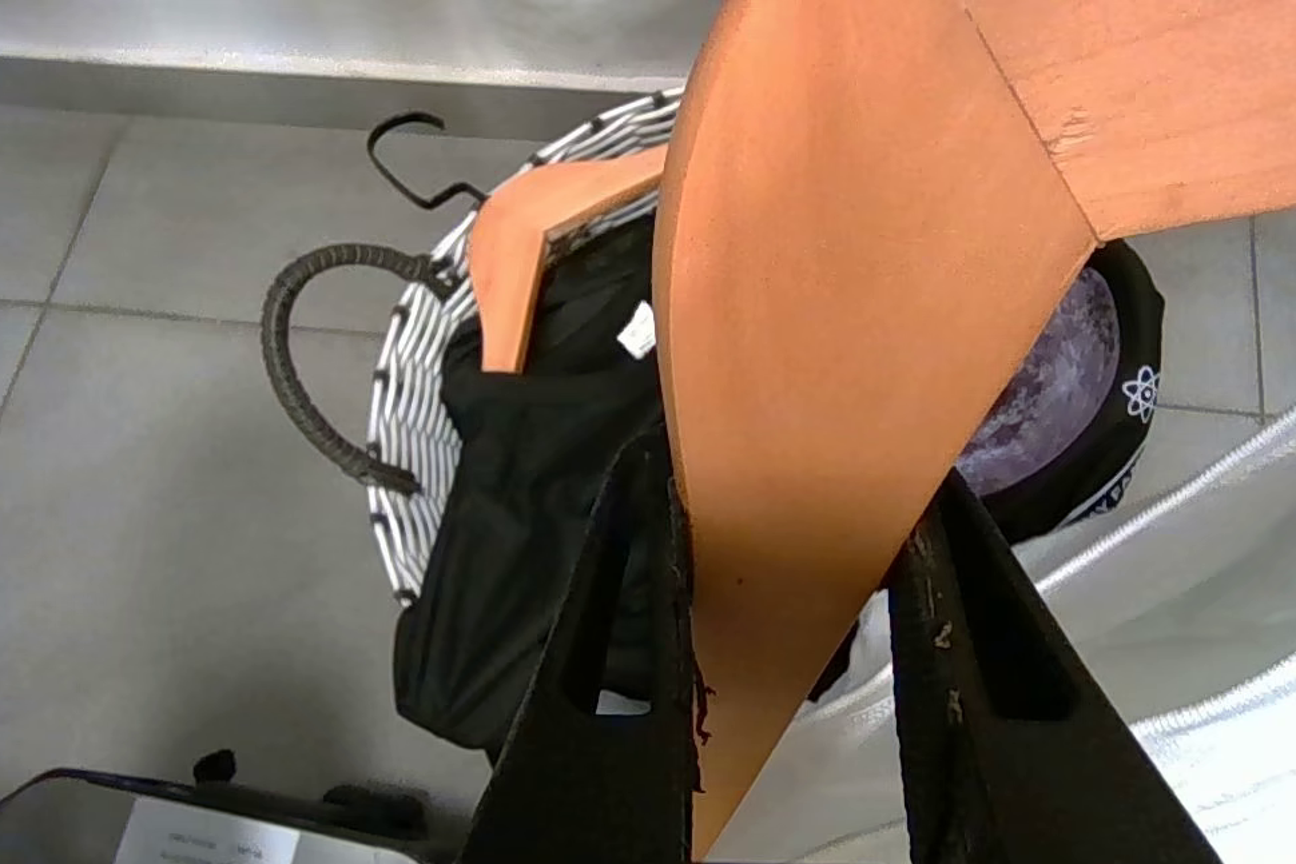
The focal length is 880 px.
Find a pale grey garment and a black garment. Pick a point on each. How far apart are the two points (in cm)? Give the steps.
Pale grey garment: at (1044, 411), depth ≈ 35.5 cm
Black garment: at (544, 422), depth ≈ 42.8 cm
Difference in the image plane ≈ 21.8 cm
Depth difference = 42.8 - 35.5 = 7.3 cm
Straight-line distance = √(difference in the image plane² + depth difference²) = √(21.8² + 7.3²) = 23.0 cm
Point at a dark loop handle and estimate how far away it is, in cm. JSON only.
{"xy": [342, 452], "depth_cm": 42.7}
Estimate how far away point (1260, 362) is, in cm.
75.8
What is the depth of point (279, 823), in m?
0.47
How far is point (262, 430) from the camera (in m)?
0.82
